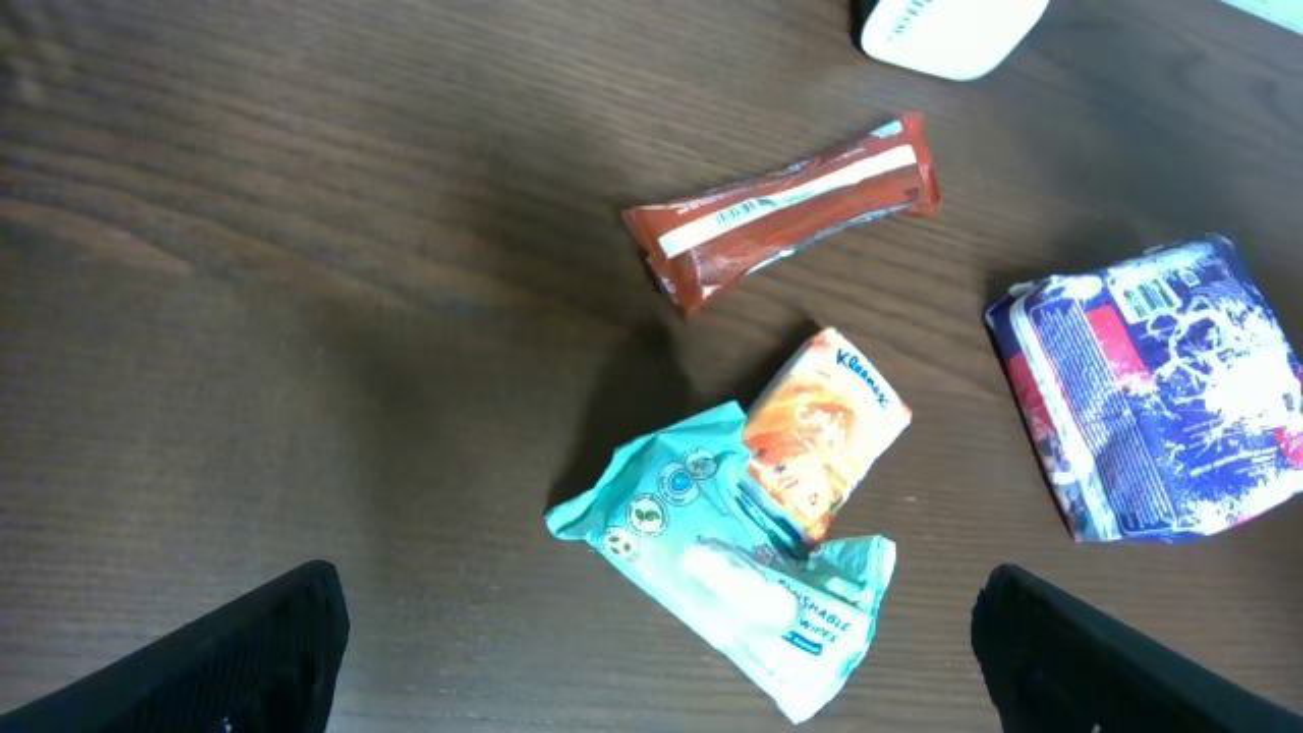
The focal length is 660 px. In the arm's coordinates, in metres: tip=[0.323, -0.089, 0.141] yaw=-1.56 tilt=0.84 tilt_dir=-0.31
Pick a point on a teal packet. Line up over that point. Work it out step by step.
Teal packet: pixel (780, 607)
Spot straight below the gripper: (511, 593)
Offset right in the picture: about 0.079 m
Offset up in the picture: about -0.004 m
Picture right, in the arm's axes = (cos(yaw), sin(yaw)) = (cos(-1.56), sin(-1.56)) = (0.011, -1.000)
Picture up, in the arm's axes = (-sin(yaw), cos(yaw)) = (1.000, 0.011)
Move = offset right * picture right + offset up * picture up = 0.079 * (0.011, -1.000) + (-0.004) * (1.000, 0.011) = (-0.003, -0.079) m
New position = tip + move = (0.323, -0.089) + (-0.003, -0.079) = (0.320, -0.168) m
Length of the move = sqrt((-0.003)^2 + (-0.079)^2) = 0.079 m
Already lined up (within 0.02 m)? 0.079 >= 0.02, so no
